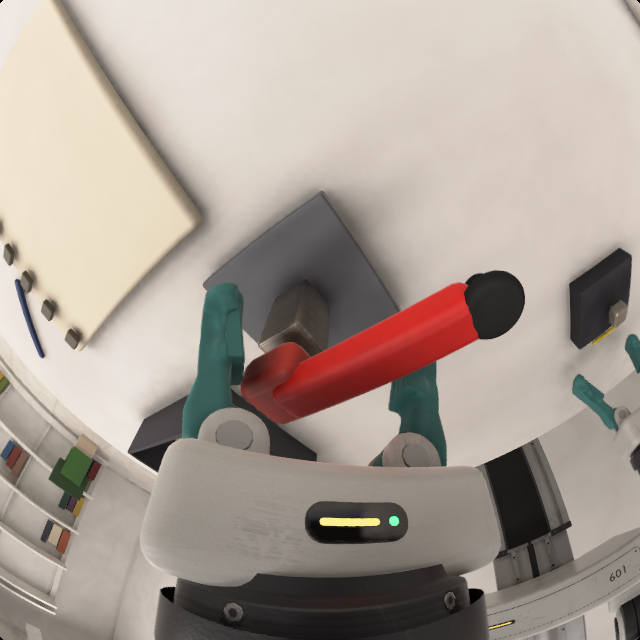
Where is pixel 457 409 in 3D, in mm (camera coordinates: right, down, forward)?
(137, 89, 236)

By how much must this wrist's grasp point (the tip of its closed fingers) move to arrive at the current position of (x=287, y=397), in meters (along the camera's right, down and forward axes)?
(-0.012, 0.024, -0.036)

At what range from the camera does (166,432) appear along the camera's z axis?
20.7 centimetres

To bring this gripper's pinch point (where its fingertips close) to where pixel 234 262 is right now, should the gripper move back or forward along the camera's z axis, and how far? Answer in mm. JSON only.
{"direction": "forward", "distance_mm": 21}

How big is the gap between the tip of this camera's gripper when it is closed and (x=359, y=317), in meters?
0.043

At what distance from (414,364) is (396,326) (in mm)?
13

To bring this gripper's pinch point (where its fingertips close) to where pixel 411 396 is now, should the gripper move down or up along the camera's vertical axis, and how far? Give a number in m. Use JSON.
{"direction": "down", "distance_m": 0.026}

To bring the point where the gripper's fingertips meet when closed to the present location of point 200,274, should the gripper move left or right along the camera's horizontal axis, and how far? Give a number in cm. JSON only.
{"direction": "left", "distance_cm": 8.2}

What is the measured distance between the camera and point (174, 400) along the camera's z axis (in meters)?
0.251

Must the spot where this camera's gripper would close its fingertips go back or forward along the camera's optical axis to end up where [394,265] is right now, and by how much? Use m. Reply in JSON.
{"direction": "forward", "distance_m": 0.036}

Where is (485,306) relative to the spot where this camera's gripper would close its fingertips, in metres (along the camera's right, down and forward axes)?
(0.043, -0.005, -0.059)

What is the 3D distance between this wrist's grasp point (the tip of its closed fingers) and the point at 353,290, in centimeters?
3.7

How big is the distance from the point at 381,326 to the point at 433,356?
0.018 metres

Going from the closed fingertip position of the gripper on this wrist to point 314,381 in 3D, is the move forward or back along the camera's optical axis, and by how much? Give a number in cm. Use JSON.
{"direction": "back", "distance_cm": 4.0}

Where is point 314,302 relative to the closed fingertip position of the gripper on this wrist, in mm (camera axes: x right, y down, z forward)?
(-4, -10, 16)

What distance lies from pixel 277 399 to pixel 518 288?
3.25 inches

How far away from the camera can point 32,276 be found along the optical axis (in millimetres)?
155

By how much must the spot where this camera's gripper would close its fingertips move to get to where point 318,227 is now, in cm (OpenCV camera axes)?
(-0.2, -4.8, 0.9)

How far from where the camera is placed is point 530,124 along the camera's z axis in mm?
98

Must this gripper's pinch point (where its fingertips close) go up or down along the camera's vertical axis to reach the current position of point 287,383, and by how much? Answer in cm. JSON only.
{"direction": "down", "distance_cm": 2.0}
